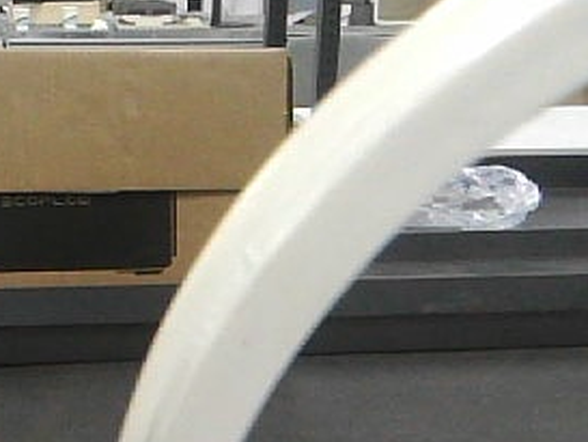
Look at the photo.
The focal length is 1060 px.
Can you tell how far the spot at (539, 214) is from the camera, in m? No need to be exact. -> approximately 1.89 m
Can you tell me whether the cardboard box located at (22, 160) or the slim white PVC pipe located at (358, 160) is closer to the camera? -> the slim white PVC pipe
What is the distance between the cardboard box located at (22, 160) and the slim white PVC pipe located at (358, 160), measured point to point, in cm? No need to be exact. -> approximately 88 cm
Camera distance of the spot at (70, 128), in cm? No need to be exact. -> approximately 94 cm
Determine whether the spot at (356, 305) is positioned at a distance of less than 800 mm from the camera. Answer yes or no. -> no
